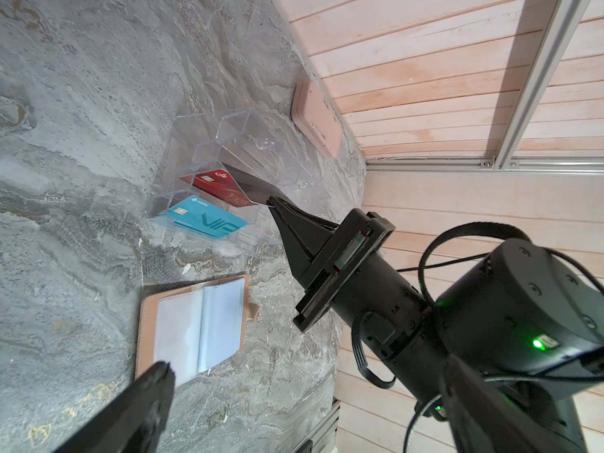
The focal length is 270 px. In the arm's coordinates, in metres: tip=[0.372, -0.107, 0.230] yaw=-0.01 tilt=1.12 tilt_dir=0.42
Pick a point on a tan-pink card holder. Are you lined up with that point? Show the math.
Tan-pink card holder: pixel (193, 328)
Spot straight below the gripper: (41, 279)
Gap right in the picture ≈ 0.121 m
Gap up in the picture ≈ -0.086 m
Picture right, in the arm's axes = (cos(yaw), sin(yaw)) = (cos(-0.01), sin(-0.01)) = (1.000, -0.010)
Picture up, in the arm's axes = (-sin(yaw), cos(yaw)) = (0.010, 1.000)
Move = gap right × picture right + gap up × picture up = 0.121 × (1.000, -0.010) + (-0.086) × (0.010, 1.000) = (0.120, -0.087) m
Target = tip + move = (0.372, -0.107) + (0.120, -0.087) = (0.492, -0.194) m
Length of the move = √(0.120² + (-0.087)²) = 0.148 m
Lined up (within 0.02 m)? 0.148 ≥ 0.02, so no
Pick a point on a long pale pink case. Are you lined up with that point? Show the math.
Long pale pink case: pixel (315, 119)
Spot straight below the gripper: (41, 279)
Gap right in the picture ≈ 0.360 m
Gap up in the picture ≈ 0.173 m
Picture right, in the arm's axes = (cos(yaw), sin(yaw)) = (cos(-0.01), sin(-0.01)) = (1.000, -0.010)
Picture up, in the arm's axes = (-sin(yaw), cos(yaw)) = (0.010, 1.000)
Move = gap right × picture right + gap up × picture up = 0.360 × (1.000, -0.010) + 0.173 × (0.010, 1.000) = (0.362, 0.169) m
Target = tip + move = (0.372, -0.107) + (0.362, 0.169) = (0.734, 0.062) m
Length of the move = √(0.362² + 0.169²) = 0.400 m
Lined up (within 0.02 m)? 0.400 ≥ 0.02, so no
